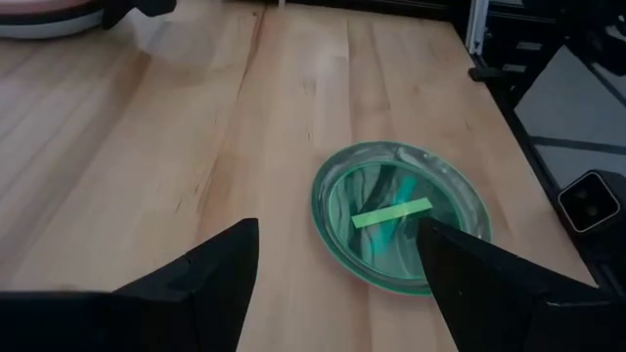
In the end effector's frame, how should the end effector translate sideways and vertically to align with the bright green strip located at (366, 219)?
0.036 metres to the right / 0.077 metres down
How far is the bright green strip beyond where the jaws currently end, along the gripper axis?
0.162 metres
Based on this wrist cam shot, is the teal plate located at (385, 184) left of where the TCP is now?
no
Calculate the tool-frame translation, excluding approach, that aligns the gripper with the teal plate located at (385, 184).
0.060 metres to the right / 0.058 metres down
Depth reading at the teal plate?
0.318 metres
